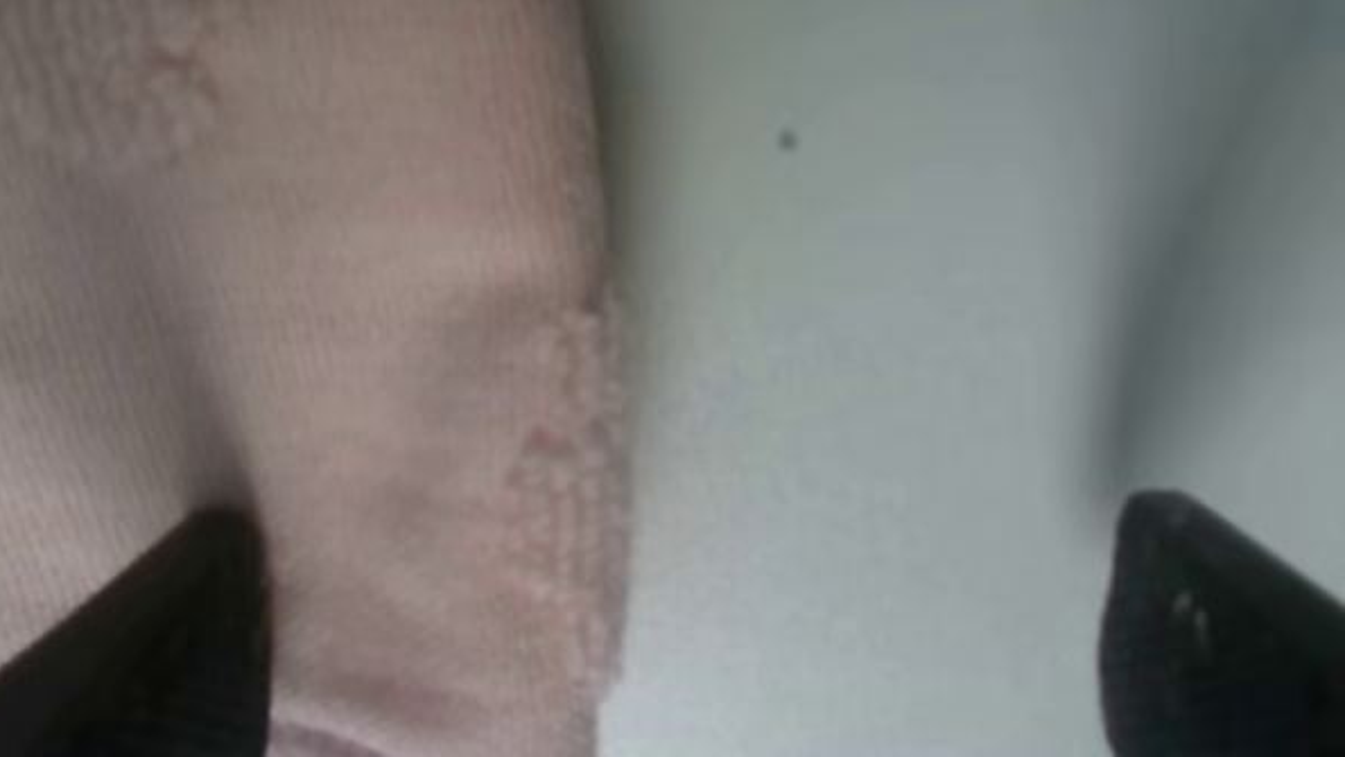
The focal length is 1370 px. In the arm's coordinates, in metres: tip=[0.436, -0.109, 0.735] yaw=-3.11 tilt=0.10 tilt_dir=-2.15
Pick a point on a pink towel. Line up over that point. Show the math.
Pink towel: at (252, 213)
Spot straight below the gripper: (668, 531)
Offset right in the image ≈ -0.033 m
Offset up in the image ≈ 0.036 m
Image right, in the arm's axes = (cos(yaw), sin(yaw)) = (cos(-3.11), sin(-3.11)) = (-1.000, -0.032)
Image up, in the arm's axes = (-sin(yaw), cos(yaw)) = (0.032, -1.000)
Move = offset right * image right + offset up * image up = -0.033 * (-1.000, -0.032) + 0.036 * (0.032, -1.000) = (0.034, -0.035) m
New position = tip + move = (0.436, -0.109) + (0.034, -0.035) = (0.470, -0.144) m
Length of the move = sqrt(0.034^2 + (-0.035)^2) = 0.049 m
Lined up before the move (within 0.02 m)? 0.049 >= 0.02, so no
